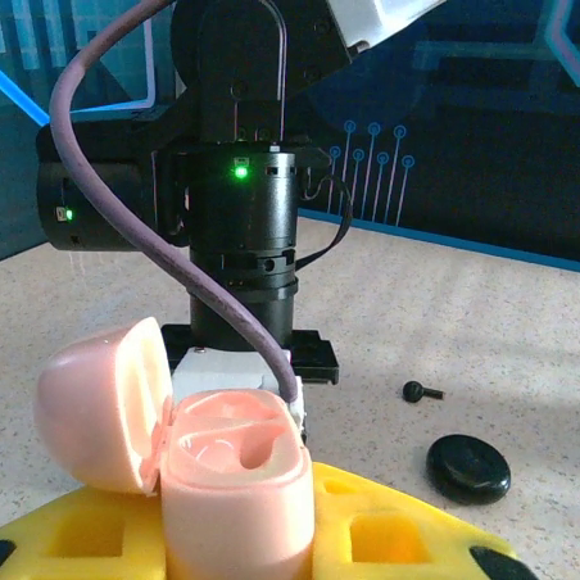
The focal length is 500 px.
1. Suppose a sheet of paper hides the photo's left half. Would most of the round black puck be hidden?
No
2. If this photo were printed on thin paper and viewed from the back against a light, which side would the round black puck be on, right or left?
Left
